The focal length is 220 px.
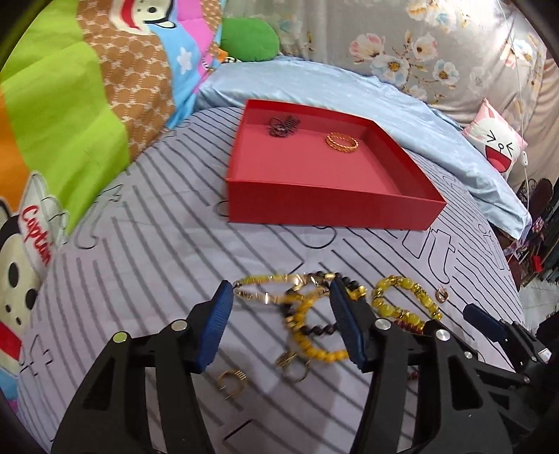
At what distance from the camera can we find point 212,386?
0.108 metres

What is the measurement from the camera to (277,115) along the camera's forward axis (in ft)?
1.106

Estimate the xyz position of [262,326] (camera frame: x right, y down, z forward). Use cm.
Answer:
(-1.2, 7.2, 14.2)

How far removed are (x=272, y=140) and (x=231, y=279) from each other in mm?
235

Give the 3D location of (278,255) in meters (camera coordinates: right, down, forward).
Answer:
(-0.001, 0.025, 0.183)

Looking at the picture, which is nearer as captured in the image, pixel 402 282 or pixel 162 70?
pixel 402 282

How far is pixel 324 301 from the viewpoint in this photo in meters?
0.161

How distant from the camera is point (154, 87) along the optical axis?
0.805 ft

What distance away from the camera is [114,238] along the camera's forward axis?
0.532 feet

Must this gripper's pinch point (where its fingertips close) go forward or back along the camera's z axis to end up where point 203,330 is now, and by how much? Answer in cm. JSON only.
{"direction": "back", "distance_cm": 6.0}

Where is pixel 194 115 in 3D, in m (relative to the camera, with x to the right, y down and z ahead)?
(-0.169, -0.223, 0.363)

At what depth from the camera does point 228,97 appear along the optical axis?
40.0 cm

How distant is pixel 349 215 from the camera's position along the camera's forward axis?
0.198 meters

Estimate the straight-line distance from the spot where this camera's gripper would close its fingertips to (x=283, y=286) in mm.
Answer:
37

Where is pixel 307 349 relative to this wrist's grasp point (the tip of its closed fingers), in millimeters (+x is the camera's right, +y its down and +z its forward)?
(20, 51, 1)

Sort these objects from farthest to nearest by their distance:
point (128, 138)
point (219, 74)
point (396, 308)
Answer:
point (219, 74)
point (128, 138)
point (396, 308)

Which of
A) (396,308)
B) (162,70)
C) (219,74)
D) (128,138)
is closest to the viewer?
(396,308)

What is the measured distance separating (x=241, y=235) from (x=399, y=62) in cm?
125.1

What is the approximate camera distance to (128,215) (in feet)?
0.595

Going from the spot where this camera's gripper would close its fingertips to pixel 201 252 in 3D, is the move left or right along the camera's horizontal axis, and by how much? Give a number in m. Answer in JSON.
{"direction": "left", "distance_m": 0.066}

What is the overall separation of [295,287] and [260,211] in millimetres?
71

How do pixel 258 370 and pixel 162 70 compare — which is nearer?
pixel 258 370

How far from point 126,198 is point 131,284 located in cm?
10.9

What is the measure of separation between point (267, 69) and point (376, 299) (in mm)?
782

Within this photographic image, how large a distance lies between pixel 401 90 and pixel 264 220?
4.158 ft

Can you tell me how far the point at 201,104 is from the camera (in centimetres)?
40.7

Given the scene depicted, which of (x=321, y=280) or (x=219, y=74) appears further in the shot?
(x=219, y=74)
